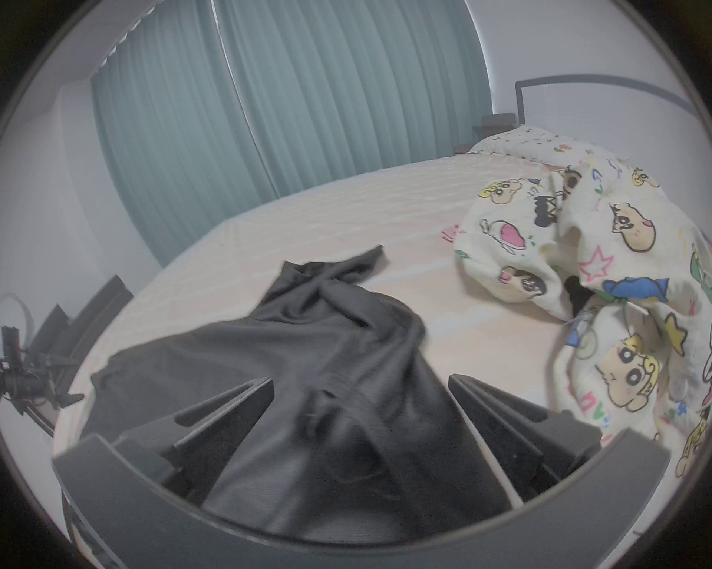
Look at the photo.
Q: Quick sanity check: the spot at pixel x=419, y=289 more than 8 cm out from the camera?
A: yes
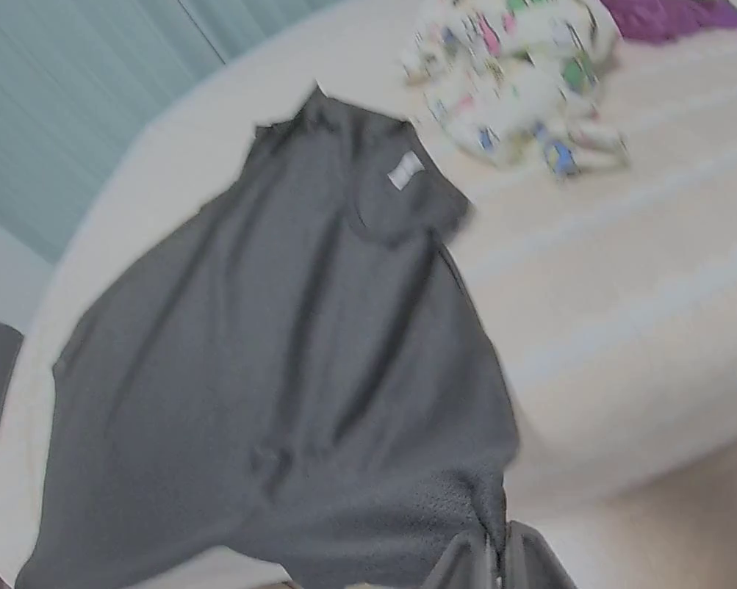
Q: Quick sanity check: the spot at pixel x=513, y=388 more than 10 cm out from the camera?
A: yes
